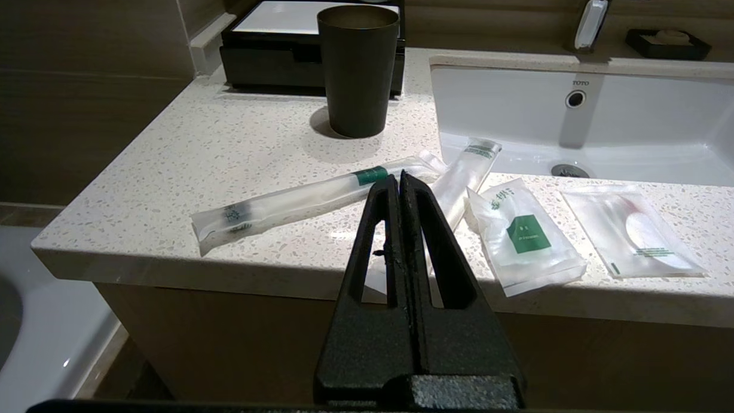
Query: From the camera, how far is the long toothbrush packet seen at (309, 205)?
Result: 322 millimeters
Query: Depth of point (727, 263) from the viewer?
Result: 288 millimeters
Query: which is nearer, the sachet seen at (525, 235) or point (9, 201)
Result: the sachet seen at (525, 235)
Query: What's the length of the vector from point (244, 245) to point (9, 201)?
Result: 706 millimeters
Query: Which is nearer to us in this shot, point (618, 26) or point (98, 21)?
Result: point (98, 21)
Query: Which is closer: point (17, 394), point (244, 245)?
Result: point (244, 245)
